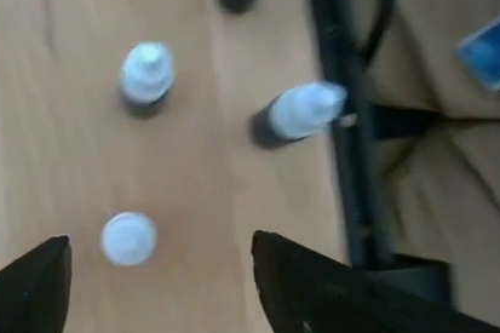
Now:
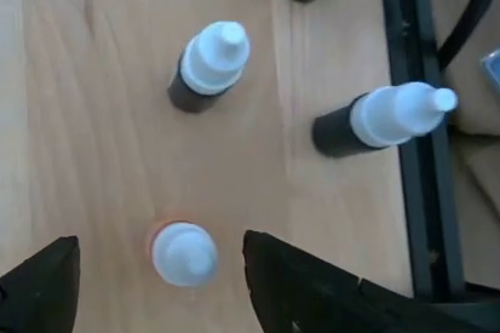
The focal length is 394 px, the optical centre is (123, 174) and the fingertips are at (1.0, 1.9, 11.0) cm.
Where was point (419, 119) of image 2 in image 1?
[316, 114]
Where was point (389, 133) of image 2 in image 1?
[296, 128]
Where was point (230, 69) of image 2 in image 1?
[157, 82]
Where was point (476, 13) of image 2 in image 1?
[386, 16]
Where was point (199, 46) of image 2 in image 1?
[127, 66]
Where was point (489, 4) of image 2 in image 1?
[395, 8]
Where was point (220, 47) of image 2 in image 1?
[143, 66]
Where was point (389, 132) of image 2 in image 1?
[296, 127]
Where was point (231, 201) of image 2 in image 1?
[182, 192]
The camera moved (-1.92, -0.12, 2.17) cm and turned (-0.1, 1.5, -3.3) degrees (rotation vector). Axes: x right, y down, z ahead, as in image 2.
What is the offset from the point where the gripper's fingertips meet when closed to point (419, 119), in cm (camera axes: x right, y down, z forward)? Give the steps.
In image 1: (316, 114)
Lens distortion: small
With the camera's turn undone = (316, 114) rotated by (0.1, -1.5, 3.3) degrees = (307, 125)
Shift in x = 307 − 419 = -112 px
Pixels from centre = 307 − 123 = 184 px
Depth = (focal length × move right − pixels from centre × move ahead) ÷ shift = (394 × (-1.92) − 184 × 2.17) ÷ (-112) = (-756.48 − 399.28) ÷ (-112) = -1155.76 ÷ (-112) = 10.3 cm
Right of the camera = (x − centre x) × depth ÷ focal length = (419 − 123) × 10.3 ÷ 394 = 7.7 cm
Down from the camera = (y − centre y) × depth ÷ focal length = (119 − 174) × 10.3 ÷ 394 = -1.4 cm
From the fingertips = (right, down, depth) − fingertips = (7.7, -1.4, 10.3) − (1.0, 1.9, 11.0) = (6.7, -3.3, -0.7) cm
Between the fingers? no
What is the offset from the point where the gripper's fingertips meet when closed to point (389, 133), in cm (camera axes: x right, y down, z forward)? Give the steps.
In image 1: (296, 128)
Lens distortion: small
With the camera's turn undone = (296, 128) rotated by (0.1, -1.5, 3.3) degrees = (286, 137)
Shift in x = 286 − 389 = -103 px
Pixels from centre = 286 − 123 = 163 px
Depth = (focal length × move right − pixels from centre × move ahead) ÷ shift = (394 × (-1.92) − 163 × 2.17) ÷ (-103) = (-756.48 − 353.71) ÷ (-103) = -1110.19 ÷ (-103) = 10.8 cm
Right of the camera = (x − centre x) × depth ÷ focal length = (389 − 123) × 10.8 ÷ 394 = 7.3 cm
Down from the camera = (y − centre y) × depth ÷ focal length = (133 − 174) × 10.8 ÷ 394 = -1.1 cm
From the fingertips = (right, down, depth) − fingertips = (7.3, -1.1, 10.8) − (1.0, 1.9, 11.0) = (6.3, -3.0, -0.2) cm
Between the fingers? no
